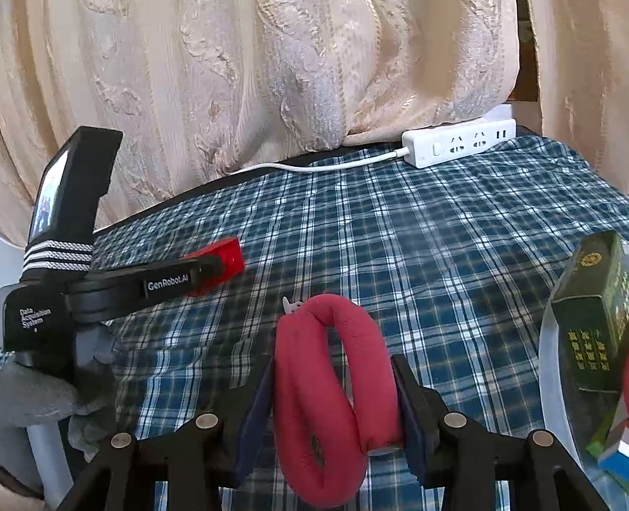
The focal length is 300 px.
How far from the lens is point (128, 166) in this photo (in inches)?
18.44

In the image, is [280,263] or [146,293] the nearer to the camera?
[146,293]

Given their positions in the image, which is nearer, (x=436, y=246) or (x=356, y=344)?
(x=356, y=344)

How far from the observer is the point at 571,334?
0.341 feet

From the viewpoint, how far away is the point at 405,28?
0.340 m

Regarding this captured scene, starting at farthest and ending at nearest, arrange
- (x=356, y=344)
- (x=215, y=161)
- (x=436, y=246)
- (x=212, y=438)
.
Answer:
(x=215, y=161)
(x=436, y=246)
(x=356, y=344)
(x=212, y=438)

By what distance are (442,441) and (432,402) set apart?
1.6 cm

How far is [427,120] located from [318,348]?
0.333 meters

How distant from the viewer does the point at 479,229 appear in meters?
0.240

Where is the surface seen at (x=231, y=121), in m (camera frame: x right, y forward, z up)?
(-0.129, 0.429, 0.209)

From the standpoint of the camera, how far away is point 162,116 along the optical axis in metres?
0.422

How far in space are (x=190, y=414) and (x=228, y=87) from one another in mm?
427

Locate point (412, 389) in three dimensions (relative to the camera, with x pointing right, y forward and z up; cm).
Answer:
(3.1, 8.7, -4.2)

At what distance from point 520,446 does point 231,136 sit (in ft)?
1.610

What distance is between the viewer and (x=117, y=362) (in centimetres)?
22.7

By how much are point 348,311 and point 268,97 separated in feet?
1.158

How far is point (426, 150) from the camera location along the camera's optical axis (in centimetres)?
34.5

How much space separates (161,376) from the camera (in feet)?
0.669

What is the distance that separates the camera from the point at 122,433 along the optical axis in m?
0.064

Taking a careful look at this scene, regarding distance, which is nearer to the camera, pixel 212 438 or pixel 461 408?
pixel 212 438

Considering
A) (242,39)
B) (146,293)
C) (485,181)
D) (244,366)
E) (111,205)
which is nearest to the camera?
(146,293)

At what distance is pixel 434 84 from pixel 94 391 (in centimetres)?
45.6

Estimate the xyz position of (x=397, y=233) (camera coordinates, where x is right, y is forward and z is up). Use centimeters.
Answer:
(7.3, 26.5, 2.0)
